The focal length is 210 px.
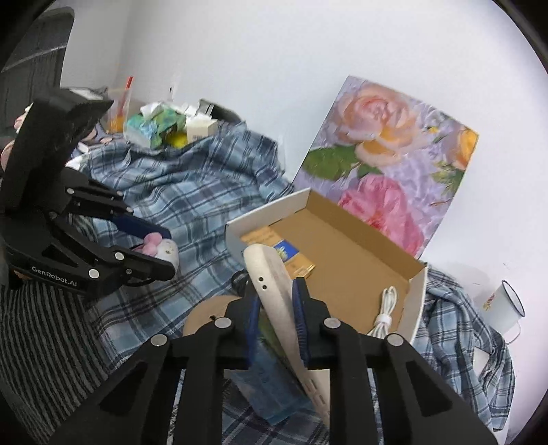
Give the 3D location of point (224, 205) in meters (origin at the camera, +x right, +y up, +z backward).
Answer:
(-0.076, 0.037, -0.322)

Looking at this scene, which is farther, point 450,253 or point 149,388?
point 450,253

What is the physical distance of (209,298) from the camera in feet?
0.602

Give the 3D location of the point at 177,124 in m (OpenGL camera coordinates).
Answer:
(-0.235, 0.257, -0.436)

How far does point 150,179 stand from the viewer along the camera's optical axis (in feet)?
1.041

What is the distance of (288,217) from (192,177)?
187 mm

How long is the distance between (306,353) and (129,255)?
0.427 ft

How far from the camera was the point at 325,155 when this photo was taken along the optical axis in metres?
0.399

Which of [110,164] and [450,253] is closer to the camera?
[110,164]

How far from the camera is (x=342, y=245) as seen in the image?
0.319 m

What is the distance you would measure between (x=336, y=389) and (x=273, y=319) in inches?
2.41

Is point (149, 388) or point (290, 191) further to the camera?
point (290, 191)

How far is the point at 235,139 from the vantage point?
421 mm

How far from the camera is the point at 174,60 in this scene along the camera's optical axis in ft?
2.359

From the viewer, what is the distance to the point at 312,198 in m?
0.360

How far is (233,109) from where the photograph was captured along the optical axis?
606 millimetres

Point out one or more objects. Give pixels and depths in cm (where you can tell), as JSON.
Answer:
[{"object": "white cable", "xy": [385, 317]}, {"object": "cream soft phone case", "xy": [277, 291], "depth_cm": 11.0}, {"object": "open cardboard box", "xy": [343, 246], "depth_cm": 31.6}]

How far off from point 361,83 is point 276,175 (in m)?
0.277
